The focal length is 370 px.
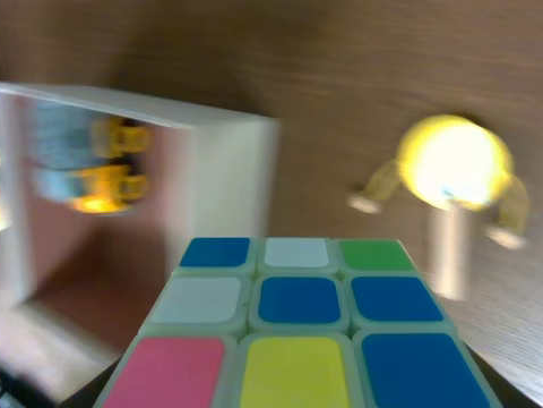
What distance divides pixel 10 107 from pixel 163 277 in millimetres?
178

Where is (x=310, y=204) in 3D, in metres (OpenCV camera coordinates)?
(0.027, 0.000, 0.251)

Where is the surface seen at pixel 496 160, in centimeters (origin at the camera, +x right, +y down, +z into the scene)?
(12.0, -2.3, 18.9)

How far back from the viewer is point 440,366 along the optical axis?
0.195 ft

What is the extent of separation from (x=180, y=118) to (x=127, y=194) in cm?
13.8

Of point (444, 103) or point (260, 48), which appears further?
point (260, 48)

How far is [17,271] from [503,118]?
378 mm

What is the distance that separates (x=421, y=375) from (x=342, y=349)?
0.044 feet

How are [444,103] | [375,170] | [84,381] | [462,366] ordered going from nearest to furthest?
[462,366] → [444,103] → [375,170] → [84,381]

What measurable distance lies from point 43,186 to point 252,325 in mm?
307

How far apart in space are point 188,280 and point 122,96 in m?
0.23

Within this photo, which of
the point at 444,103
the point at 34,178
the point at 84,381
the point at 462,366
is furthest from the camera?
the point at 84,381

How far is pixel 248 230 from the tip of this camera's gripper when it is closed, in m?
0.17

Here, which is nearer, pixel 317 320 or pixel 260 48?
pixel 317 320

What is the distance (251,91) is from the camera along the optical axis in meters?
0.25

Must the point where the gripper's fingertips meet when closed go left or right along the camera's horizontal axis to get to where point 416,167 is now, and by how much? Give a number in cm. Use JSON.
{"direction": "right", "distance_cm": 7.9}

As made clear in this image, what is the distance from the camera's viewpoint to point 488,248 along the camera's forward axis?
0.20 m

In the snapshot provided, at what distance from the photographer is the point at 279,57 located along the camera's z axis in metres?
0.23

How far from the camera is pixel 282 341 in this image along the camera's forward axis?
64 millimetres

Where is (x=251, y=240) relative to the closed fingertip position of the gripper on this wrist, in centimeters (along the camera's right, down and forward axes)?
(-0.9, -2.5, 0.2)

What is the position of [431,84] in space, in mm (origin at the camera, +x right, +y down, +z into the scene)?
(87, -65, 195)

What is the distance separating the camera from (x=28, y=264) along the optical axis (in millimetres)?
327

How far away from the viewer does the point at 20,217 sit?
1.015 ft

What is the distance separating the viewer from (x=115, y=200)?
12.32 inches

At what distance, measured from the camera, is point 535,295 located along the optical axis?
199 mm

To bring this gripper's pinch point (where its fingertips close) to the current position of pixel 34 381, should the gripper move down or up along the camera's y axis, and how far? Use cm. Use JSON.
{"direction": "down", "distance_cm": 21.8}
